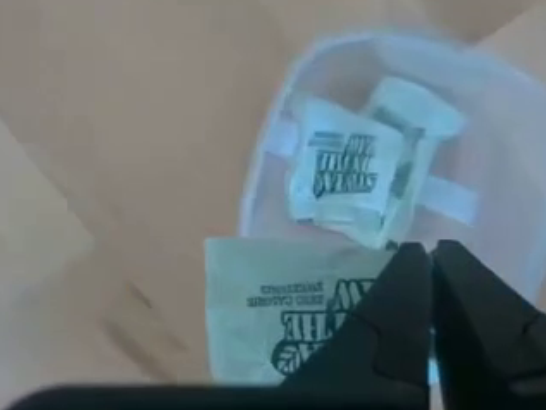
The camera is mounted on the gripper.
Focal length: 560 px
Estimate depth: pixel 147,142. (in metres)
0.213

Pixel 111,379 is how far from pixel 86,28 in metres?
0.131

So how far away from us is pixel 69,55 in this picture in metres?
0.210

